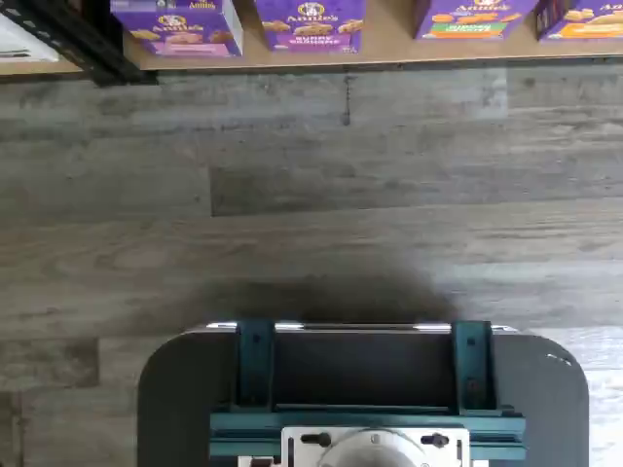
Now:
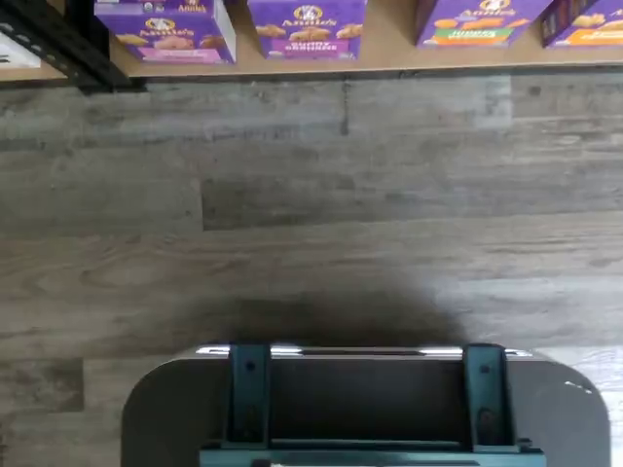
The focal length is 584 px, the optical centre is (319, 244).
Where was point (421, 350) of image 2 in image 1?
[414, 326]
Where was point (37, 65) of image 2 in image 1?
[55, 59]
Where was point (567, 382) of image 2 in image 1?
[548, 355]
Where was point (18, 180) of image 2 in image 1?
[37, 168]
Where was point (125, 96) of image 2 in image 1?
[137, 89]
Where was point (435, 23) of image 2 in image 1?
[433, 18]
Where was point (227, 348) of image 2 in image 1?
[234, 324]
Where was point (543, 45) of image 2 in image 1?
[537, 38]
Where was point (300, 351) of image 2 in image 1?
[302, 327]
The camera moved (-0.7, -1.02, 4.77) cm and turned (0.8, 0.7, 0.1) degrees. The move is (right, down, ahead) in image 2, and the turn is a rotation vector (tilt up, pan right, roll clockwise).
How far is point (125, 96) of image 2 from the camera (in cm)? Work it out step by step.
In image 1: (137, 89)
Lens distortion: small
Corrected for the turn = (137, 89) rotated by (-0.8, -0.7, -0.1) degrees = (130, 97)
Shift in x = 130 - 125 = 5 px, too small to triangulate
Depth by eye ≈ 95.2 cm
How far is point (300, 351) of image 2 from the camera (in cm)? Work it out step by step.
In image 1: (302, 327)
Lens distortion: small
Corrected for the turn = (302, 327) rotated by (-0.8, -0.7, -0.1) degrees = (295, 335)
Shift in y = 335 - 351 = -16 px
Pixels from centre = 335 - 244 = 91 px
Depth = (focal length × move down - pixels from centre × move ahead) / shift = (584 × (-1.02) - 91 × 4.77) / (-16) = (-595.68 - 434.07) / (-16) = -1029.75 / (-16) = 64.4 cm
